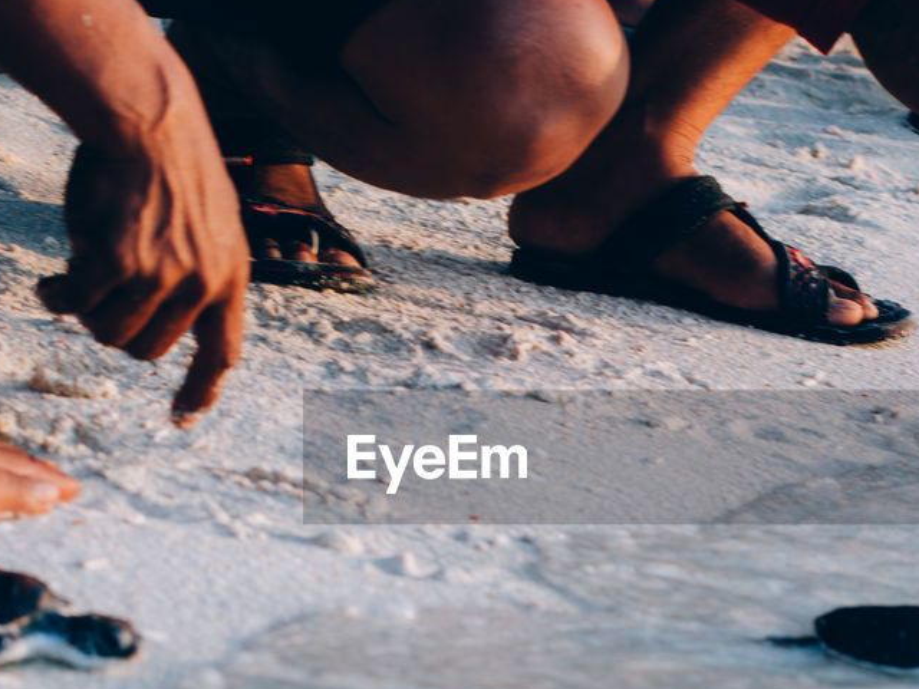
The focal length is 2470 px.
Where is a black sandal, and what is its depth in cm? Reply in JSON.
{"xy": [682, 223], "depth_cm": 159.5}
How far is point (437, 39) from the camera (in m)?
1.440
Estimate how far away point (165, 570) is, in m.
1.212
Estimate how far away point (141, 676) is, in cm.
112.9
